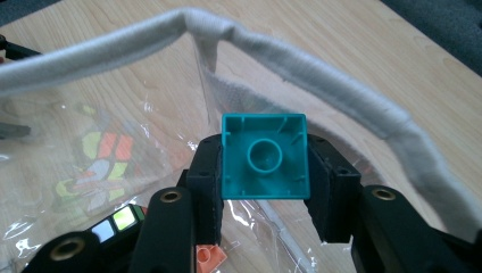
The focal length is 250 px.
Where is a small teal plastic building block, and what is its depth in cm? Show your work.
Pixel: (265, 140)
Endpoints: (266, 115), (266, 198)
Size in pixels = 198 - 115 = 83 px
Physical size ≈ 3.2 cm
Distance from the camera = focal length · physical size / size in pixels = 250 · 3.2 / 83 = 9.6 cm
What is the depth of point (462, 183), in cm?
25.7
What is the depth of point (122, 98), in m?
0.302
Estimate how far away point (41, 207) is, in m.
0.254
